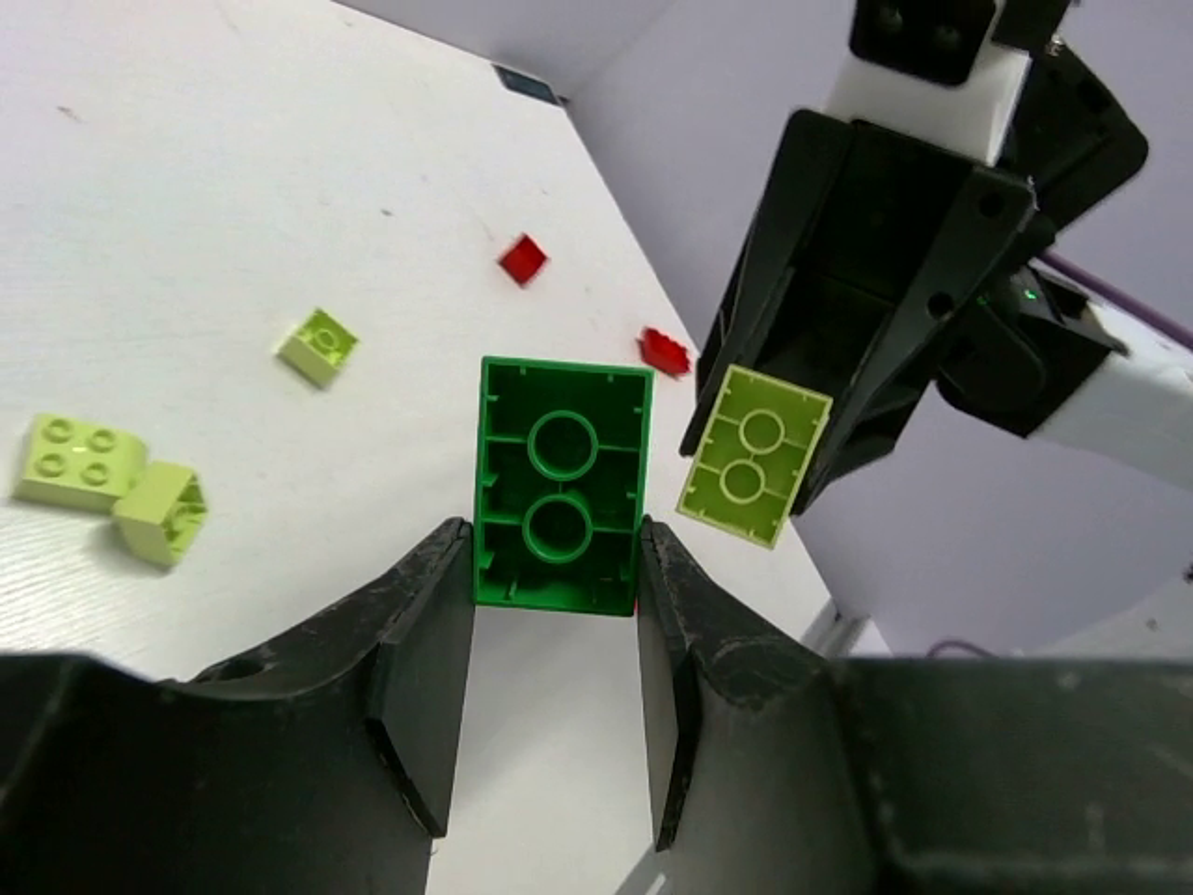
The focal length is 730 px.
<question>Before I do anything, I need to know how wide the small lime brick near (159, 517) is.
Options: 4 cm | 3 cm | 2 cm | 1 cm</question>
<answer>4 cm</answer>
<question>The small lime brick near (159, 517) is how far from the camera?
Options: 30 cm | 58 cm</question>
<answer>30 cm</answer>
